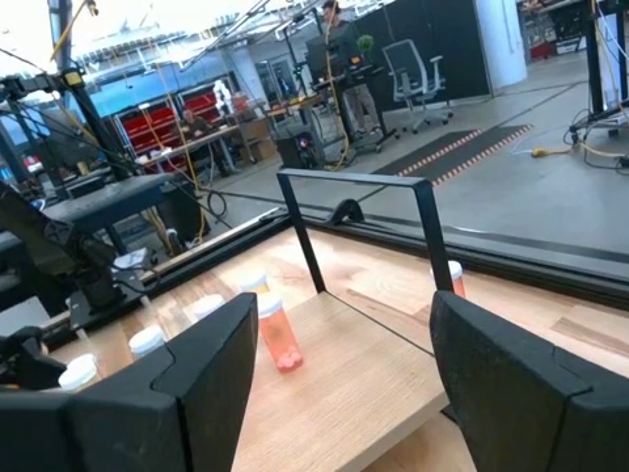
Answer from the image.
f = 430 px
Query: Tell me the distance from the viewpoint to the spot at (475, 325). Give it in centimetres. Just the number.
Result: 8.4
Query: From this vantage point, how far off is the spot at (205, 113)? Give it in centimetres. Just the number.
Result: 466.5
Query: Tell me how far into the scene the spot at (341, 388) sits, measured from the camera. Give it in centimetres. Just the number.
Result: 32.6
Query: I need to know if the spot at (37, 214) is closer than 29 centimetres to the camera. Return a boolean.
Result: false
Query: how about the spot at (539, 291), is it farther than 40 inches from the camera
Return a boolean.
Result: false
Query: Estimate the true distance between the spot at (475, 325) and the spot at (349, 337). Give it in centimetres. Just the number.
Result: 31.0
